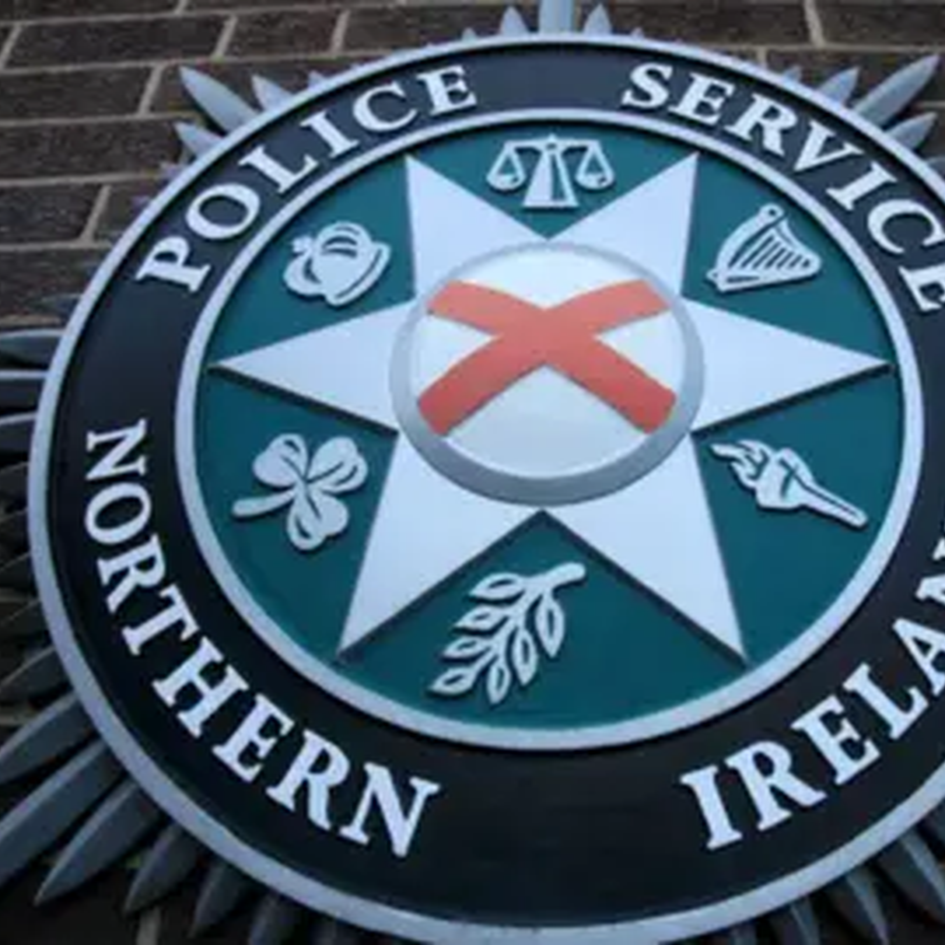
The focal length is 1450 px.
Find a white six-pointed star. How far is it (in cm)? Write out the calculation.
Position in the image: (603, 523)
Endpoints: (225, 369), (876, 369)
Apparent size = 876 − 225 = 651 px
Actual size ≈ 56.5 cm
Distance from the camera = focal length × actual size ÷ apparent size = 1450 × 56.5 ÷ 651 = 125.8 cm
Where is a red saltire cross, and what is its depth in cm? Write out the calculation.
Position in the image: (547, 348)
Endpoints: (421, 393), (673, 393)
Apparent size = 673 − 421 = 252 px
Actual size ≈ 22.2 cm
Distance from the camera = focal length × actual size ÷ apparent size = 1450 × 22.2 ÷ 252 = 127.7 cm
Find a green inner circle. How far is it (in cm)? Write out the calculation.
Position in the image: (607, 600)
Endpoints: (201, 474), (901, 453)
Apparent size = √((901 − 201)² + (474 − 453)²) = 700 px
Actual size ≈ 57.8 cm
Distance from the camera = focal length × actual size ÷ apparent size = 1450 × 57.8 ÷ 700 = 119.7 cm
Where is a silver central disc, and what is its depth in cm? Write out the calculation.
Position in the image: (547, 372)
Endpoints: (393, 386), (701, 362)
Apparent size = √((701 − 393)² + (386 − 362)²) = 309 px
Actual size ≈ 27.0 cm
Distance from the camera = focal length × actual size ÷ apparent size = 1450 × 27.0 ÷ 309 = 126.7 cm
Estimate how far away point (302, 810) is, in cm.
111.2
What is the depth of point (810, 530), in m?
1.202
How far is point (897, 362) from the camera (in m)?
1.280
